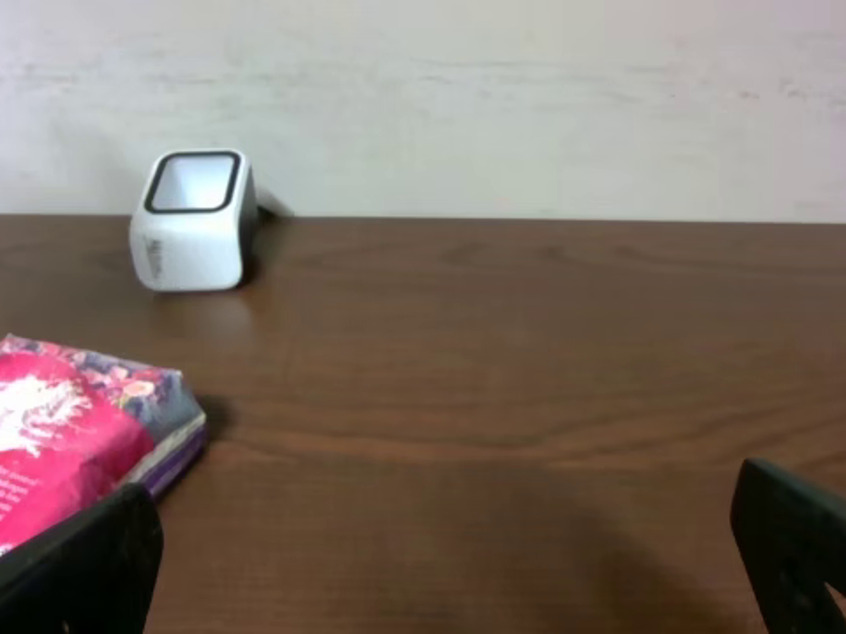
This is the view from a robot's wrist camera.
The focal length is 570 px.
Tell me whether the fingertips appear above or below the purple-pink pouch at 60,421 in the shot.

Below.

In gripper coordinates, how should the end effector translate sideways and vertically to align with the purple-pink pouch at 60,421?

Left 17.1 cm / down 8.2 cm.

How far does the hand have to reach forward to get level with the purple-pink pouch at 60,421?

14.4 cm.

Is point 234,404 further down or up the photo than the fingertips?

Up.

